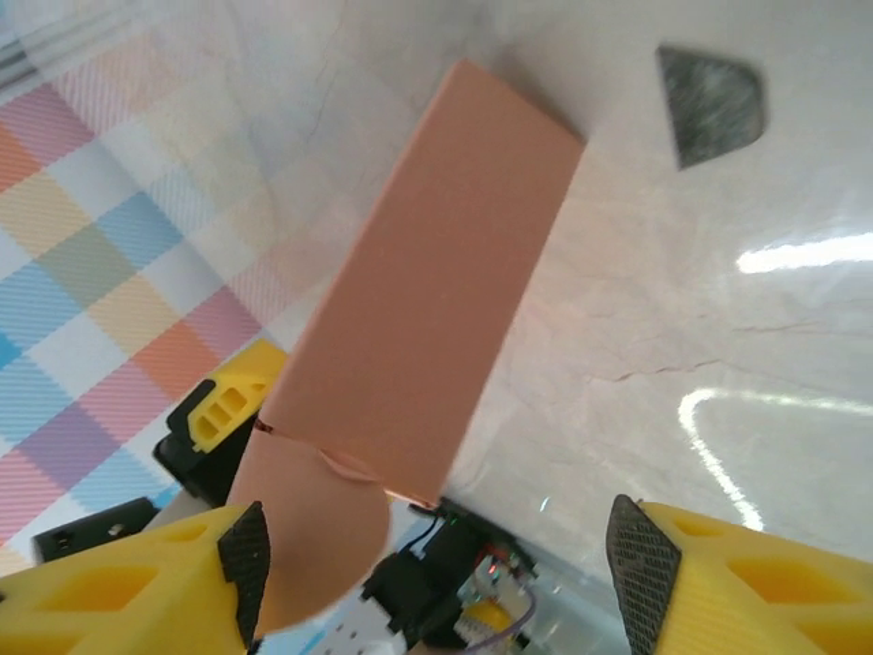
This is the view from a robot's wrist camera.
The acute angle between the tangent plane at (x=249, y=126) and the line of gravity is 90 deg.
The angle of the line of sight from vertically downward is 69 deg.
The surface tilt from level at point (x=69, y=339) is 89 deg.
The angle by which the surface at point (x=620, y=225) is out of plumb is 90 deg.
